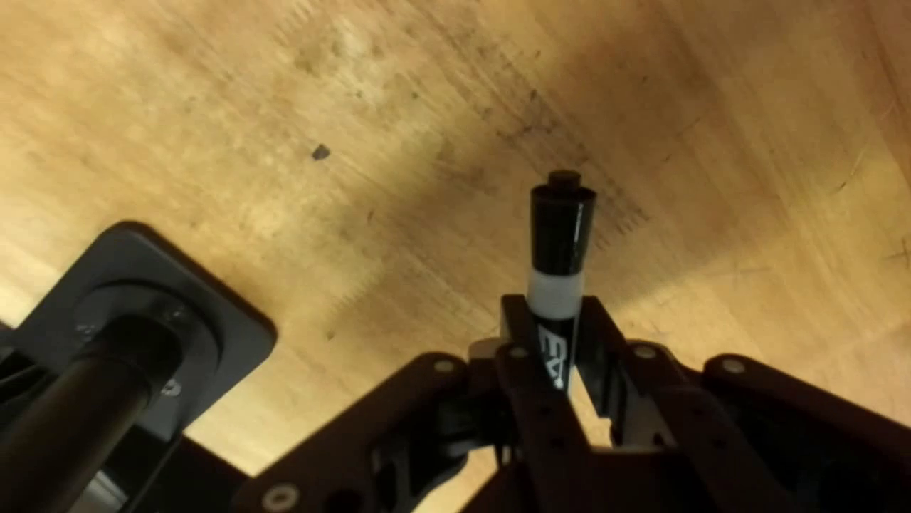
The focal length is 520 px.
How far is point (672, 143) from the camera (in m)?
0.184
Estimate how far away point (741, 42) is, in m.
0.169
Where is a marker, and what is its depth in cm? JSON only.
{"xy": [561, 198], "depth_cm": 14.3}
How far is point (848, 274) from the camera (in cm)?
21.1
